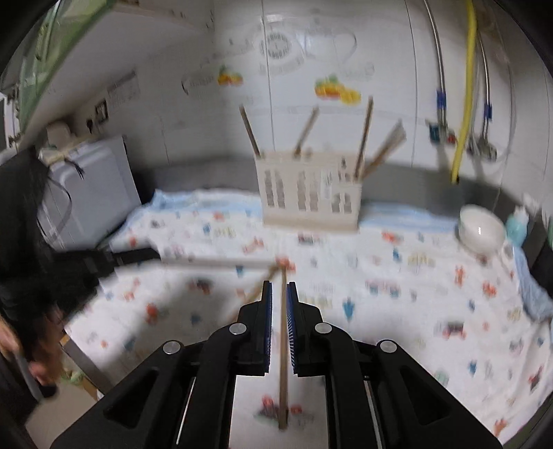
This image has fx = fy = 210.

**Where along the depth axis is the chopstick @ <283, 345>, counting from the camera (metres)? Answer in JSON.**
{"result_m": 0.223}

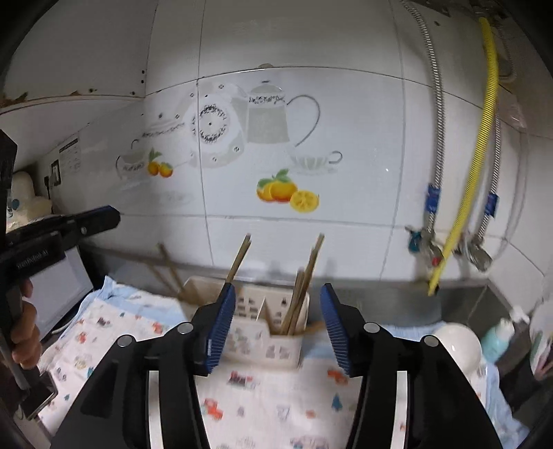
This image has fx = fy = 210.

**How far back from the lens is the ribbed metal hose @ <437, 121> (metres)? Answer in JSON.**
{"result_m": 0.203}

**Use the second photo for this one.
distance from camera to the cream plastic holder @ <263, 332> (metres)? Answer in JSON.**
{"result_m": 0.267}

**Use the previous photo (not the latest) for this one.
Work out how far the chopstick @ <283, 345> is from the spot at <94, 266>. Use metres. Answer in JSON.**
{"result_m": 0.208}

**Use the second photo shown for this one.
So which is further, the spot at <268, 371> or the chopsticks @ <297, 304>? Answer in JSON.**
{"result": "spot at <268, 371>"}

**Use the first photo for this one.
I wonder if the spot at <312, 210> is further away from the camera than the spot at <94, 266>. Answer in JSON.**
{"result": true}

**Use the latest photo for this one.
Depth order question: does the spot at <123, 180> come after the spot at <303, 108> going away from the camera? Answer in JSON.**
{"result": true}

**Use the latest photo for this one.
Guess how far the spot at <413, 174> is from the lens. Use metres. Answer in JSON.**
{"result_m": 0.280}

